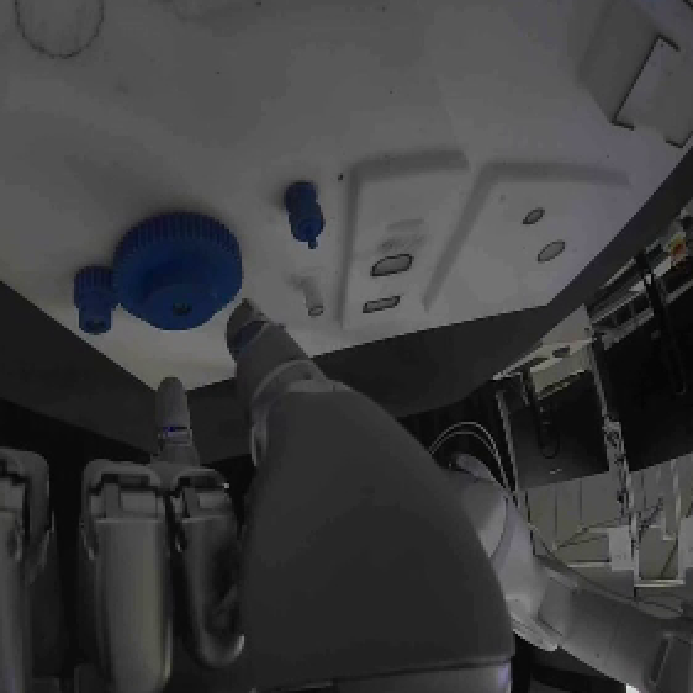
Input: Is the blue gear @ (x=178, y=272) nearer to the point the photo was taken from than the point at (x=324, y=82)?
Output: no
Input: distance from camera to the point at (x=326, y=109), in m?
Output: 0.109 m
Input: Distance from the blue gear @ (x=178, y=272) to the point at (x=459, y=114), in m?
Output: 0.124 m
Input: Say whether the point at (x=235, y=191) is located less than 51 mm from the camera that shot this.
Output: no
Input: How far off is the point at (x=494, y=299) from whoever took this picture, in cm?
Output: 27.3 cm
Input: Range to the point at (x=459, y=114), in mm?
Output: 124 mm
